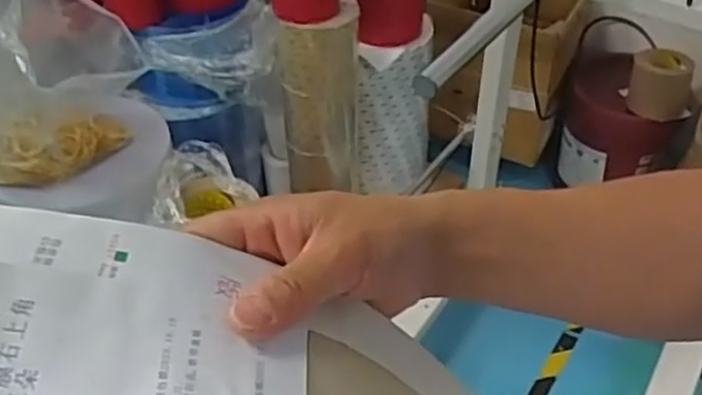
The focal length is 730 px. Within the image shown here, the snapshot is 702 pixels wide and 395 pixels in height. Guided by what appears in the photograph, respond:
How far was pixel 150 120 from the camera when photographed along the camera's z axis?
1.266 metres

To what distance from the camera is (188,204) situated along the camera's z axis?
1.219 meters

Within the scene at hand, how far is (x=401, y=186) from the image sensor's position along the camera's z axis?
1.801m

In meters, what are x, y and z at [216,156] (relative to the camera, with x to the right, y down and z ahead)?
(-0.216, -0.068, 1.225)

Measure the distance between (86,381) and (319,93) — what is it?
1.198 metres

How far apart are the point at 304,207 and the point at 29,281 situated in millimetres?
116

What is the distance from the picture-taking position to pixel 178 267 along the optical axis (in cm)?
32.0

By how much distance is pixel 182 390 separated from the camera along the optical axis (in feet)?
0.935

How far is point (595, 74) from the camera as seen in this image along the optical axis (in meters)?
1.888

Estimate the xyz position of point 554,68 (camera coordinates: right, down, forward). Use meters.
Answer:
(0.506, -0.319, 1.774)

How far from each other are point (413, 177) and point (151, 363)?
153.3 cm

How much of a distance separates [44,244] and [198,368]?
0.083 m

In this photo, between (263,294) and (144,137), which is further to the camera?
(144,137)

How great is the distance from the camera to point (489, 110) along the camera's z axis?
1555 millimetres

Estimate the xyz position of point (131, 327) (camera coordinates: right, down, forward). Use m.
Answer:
(-0.084, 0.051, 0.295)

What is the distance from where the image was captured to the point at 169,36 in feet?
4.629

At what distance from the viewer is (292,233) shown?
1.108 feet

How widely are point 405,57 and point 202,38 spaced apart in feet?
1.336

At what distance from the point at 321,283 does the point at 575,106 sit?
5.454 ft
